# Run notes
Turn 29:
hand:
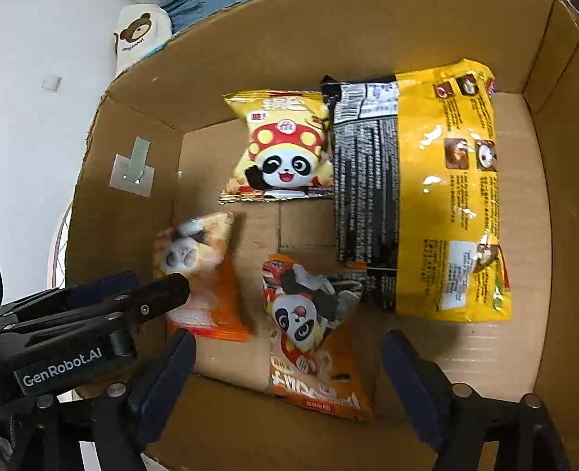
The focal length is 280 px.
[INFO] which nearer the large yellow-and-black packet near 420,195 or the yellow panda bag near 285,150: large yellow-and-black packet
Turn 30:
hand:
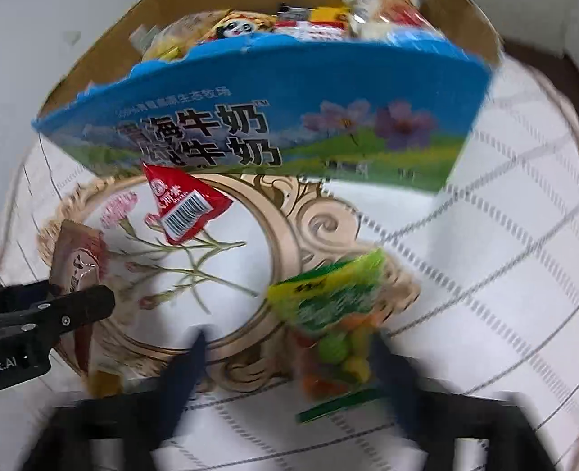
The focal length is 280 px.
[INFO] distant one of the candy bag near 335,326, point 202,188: point 202,188
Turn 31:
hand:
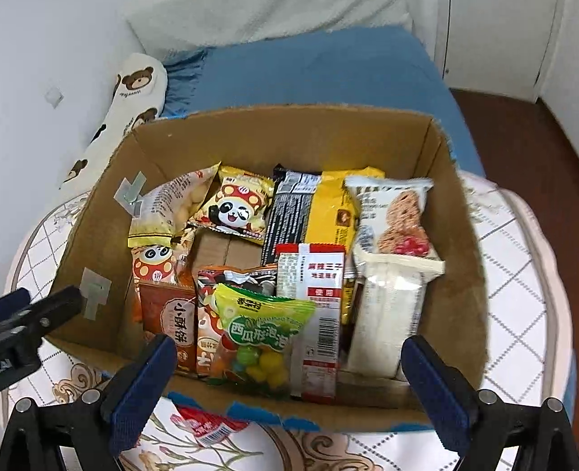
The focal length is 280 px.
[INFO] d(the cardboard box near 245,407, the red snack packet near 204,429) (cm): 12.2
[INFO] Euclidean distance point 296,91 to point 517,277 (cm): 92.9
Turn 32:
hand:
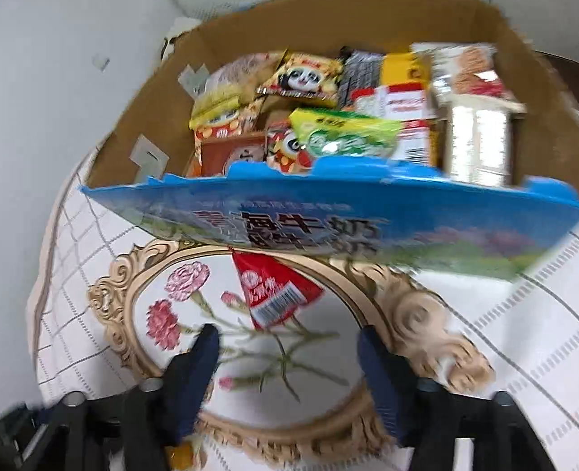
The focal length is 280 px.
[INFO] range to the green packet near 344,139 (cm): 16.8
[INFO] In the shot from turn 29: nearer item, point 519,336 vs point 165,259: point 519,336
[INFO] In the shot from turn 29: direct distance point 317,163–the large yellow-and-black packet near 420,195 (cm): 7.0
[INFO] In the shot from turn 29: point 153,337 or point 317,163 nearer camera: point 317,163
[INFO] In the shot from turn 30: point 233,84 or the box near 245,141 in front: point 233,84
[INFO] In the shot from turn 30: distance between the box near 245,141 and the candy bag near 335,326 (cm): 13.1
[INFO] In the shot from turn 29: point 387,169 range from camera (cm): 15.0
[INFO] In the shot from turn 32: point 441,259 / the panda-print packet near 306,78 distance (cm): 20.7
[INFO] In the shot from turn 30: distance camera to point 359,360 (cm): 15.4
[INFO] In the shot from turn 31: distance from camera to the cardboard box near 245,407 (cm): 12.3
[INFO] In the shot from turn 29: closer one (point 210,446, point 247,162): point 210,446
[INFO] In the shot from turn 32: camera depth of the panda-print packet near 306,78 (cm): 24.4
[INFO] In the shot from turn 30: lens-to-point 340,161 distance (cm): 17.5
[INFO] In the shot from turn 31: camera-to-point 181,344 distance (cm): 22.4
